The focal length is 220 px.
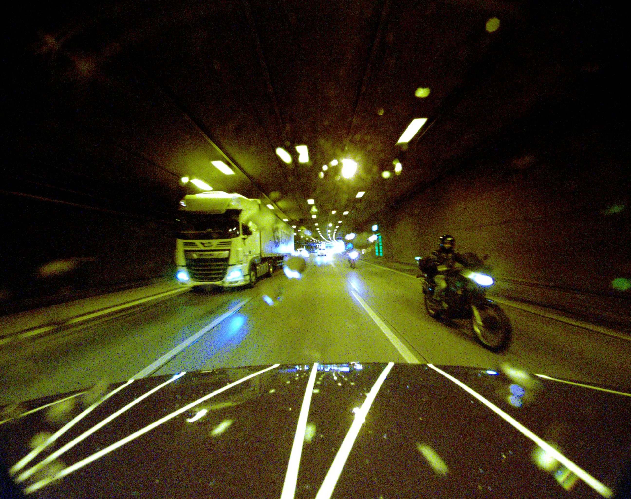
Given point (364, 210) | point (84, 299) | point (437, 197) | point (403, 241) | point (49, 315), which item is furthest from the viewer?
point (364, 210)

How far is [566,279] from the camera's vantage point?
577cm

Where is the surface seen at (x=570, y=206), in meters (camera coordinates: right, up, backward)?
(6.31, 1.14, -5.50)

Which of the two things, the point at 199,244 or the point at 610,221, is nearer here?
the point at 610,221

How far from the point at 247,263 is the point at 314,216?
51.7ft

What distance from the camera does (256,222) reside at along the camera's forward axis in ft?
33.4

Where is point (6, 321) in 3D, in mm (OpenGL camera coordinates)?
(-8367, -1871, -5979)

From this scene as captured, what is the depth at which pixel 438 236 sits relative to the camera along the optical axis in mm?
11734

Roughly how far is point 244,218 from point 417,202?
1080 cm

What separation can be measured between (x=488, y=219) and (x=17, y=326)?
47.1 ft

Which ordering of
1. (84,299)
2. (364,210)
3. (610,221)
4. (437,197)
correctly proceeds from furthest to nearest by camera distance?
(364,210) > (437,197) > (84,299) > (610,221)

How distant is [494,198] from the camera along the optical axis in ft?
25.7

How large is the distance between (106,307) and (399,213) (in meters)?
17.3

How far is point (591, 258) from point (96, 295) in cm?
1557

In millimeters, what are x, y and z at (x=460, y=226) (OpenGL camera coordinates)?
(6396, 1137, -9834)

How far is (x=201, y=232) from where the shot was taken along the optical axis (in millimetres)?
9249

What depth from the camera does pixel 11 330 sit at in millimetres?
5237

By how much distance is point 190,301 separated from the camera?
769 cm

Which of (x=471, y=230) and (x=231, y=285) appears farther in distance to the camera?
(x=471, y=230)

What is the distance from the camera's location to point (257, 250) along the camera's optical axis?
400 inches

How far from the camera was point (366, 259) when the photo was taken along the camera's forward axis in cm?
2651

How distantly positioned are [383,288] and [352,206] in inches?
471

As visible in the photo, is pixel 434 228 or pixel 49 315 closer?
pixel 49 315
